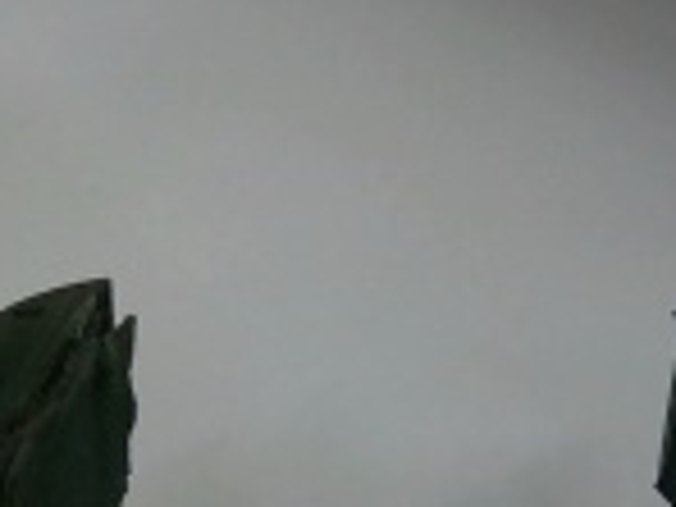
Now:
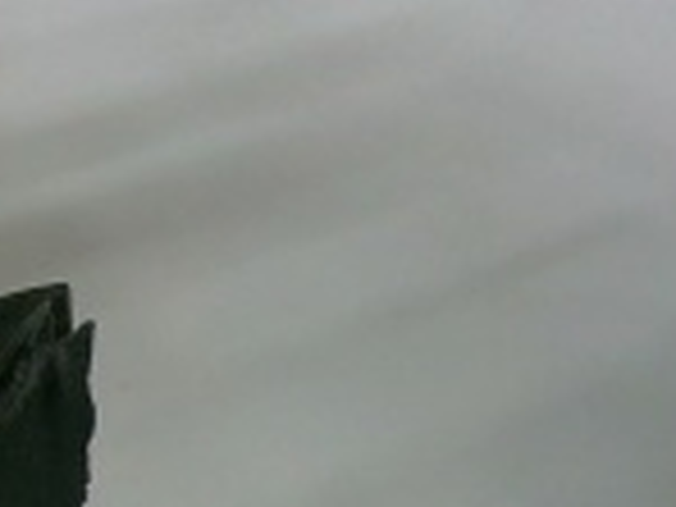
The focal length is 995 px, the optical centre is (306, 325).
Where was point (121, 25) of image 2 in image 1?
out of view
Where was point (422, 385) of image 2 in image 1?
[432, 287]
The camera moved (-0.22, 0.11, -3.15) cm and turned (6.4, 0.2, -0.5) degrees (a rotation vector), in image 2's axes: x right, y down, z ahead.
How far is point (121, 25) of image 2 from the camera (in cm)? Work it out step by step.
Same point in image 1: out of view, so can't triangulate
Estimated depth ≈ 36.7 cm
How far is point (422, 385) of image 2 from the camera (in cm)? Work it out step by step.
Same point in image 1: (432, 287)
Lens distortion: small
Without the rotation = (432, 287) rotated by (-6.4, -0.2, 0.5) degrees = (429, 399)
Shift in y = 399 − 385 = 14 px
Pixels from centre = 399 − 325 = 74 px
Depth = (focal length × move down − pixels from centre × move ahead) / shift = (995 × 0.11 − 74 × (-3.15)) / 14 = (109.45 − (-233.1)) / 14 = 342.55 / 14 = 24.5 cm
